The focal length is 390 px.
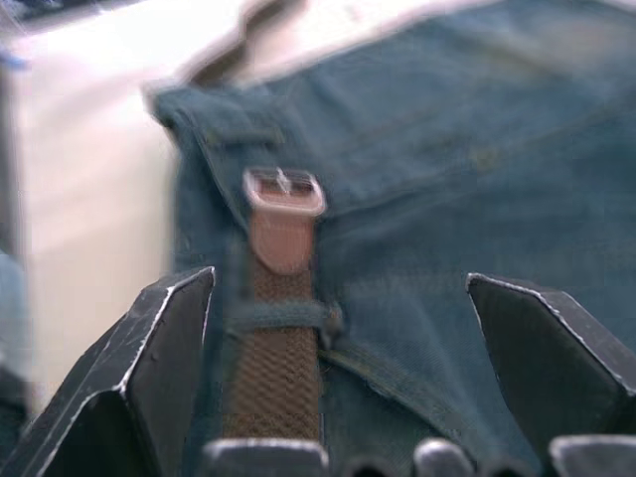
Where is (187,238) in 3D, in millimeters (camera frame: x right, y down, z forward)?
(-74, 0, 216)

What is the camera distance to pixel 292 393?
0.145 metres

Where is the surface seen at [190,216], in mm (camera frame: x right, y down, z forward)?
(-74, -12, 222)

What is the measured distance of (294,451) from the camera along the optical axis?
0.054m

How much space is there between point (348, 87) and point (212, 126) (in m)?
0.143

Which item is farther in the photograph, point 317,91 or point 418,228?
point 317,91

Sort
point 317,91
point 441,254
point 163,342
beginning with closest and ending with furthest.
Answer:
point 163,342 < point 441,254 < point 317,91

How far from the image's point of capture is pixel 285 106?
31.9cm

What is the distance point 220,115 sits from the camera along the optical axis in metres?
0.268

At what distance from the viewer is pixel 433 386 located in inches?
6.20

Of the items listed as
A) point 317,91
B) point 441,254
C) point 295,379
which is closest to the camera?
point 295,379

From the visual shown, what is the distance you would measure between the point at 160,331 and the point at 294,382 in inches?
3.62

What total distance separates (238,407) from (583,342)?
0.113m

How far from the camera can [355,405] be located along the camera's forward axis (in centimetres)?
16.3

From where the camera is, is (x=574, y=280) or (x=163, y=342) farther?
(x=574, y=280)

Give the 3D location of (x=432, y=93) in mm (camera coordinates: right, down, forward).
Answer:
(94, -119, 320)

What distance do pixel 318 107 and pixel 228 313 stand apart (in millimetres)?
202

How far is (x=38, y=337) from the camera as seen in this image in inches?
8.07

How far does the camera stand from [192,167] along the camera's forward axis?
237mm

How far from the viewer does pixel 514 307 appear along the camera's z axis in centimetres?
8.3

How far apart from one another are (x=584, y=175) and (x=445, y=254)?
0.106m
